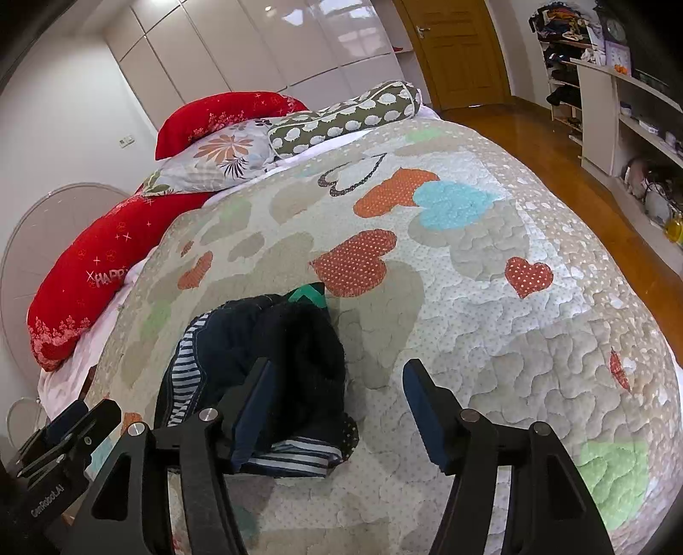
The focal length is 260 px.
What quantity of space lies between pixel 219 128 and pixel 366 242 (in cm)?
80.4

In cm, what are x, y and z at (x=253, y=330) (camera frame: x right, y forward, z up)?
(-5.6, 16.9, -2.5)

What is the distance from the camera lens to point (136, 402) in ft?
0.852

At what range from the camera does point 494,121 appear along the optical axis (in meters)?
1.632

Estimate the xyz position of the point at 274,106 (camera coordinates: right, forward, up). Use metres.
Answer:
(-0.235, 0.775, 0.697)

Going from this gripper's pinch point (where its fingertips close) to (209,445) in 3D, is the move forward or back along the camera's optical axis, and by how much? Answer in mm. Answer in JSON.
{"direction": "back", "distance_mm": 69}

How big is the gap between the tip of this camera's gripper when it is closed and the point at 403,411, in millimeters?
62

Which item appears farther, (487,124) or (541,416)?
(487,124)

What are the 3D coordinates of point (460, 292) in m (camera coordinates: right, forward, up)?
(0.098, 0.193, 0.001)

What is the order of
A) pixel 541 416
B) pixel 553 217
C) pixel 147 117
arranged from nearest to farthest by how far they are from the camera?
pixel 541 416
pixel 553 217
pixel 147 117

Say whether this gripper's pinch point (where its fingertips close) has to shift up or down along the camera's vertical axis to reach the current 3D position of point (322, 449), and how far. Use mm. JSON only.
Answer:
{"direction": "down", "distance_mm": 58}

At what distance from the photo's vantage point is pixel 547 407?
112 millimetres

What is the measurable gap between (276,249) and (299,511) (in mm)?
301

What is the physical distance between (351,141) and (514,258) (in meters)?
0.487

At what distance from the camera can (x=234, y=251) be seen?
0.392m

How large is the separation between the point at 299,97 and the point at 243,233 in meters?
1.856

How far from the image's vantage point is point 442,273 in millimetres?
211

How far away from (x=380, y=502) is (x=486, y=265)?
0.197m

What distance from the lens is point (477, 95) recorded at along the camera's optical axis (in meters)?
1.853

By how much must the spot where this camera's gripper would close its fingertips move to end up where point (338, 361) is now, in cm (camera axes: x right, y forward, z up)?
(0.0, 3.9, -0.7)

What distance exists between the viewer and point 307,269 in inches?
11.33

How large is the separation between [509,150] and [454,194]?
1.656m

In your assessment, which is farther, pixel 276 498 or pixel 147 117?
pixel 147 117

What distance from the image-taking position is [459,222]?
238 mm

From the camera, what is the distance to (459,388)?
0.147m

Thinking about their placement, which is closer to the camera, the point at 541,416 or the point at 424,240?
the point at 541,416

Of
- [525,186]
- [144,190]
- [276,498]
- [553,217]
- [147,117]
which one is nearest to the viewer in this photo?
[276,498]
